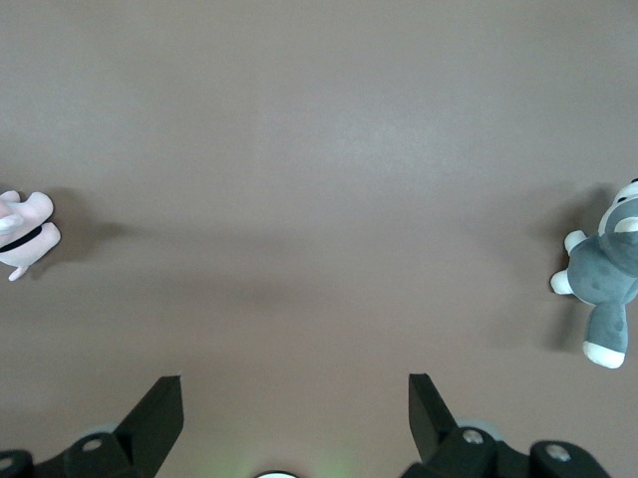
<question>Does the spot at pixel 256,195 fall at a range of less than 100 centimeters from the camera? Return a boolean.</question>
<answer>true</answer>
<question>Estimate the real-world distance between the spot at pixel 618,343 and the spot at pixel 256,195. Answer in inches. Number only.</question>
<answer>23.4</answer>
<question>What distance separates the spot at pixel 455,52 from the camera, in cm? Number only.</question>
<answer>60.3</answer>
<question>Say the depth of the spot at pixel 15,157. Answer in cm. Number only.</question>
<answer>62.1</answer>
